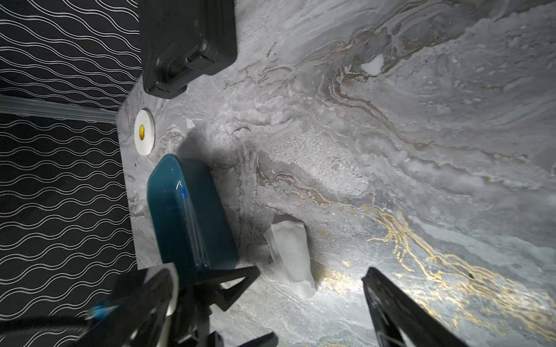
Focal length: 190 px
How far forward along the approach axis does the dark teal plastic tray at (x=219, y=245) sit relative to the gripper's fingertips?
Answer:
0.173m
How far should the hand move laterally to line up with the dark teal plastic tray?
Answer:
0.086m left
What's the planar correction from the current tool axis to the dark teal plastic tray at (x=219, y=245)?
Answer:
0.086m left, 0.160m down
